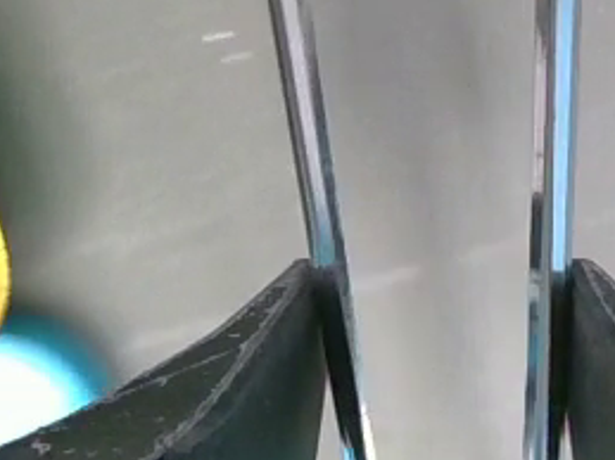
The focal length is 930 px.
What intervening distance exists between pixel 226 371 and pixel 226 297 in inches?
4.56

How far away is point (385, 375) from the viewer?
219 millimetres

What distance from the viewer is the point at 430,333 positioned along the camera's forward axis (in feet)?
0.695

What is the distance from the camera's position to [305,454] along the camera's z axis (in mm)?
122

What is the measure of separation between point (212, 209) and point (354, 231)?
0.031 m

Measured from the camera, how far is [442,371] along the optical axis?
216mm

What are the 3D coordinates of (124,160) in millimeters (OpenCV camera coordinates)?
(-38, -15, 204)

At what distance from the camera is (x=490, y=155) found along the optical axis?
19.0cm

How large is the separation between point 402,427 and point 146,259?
7.1 centimetres

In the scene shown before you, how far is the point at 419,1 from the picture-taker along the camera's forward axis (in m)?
0.178

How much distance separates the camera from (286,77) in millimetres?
190

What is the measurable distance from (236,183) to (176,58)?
29 millimetres

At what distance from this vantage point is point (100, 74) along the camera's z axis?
196 millimetres

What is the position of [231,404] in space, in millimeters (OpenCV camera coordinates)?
(-7, 16, 91)

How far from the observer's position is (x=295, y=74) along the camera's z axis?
0.189m

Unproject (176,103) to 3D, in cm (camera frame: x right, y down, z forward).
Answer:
(-2.6, -2.6, 19.6)

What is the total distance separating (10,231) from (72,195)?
1.7cm
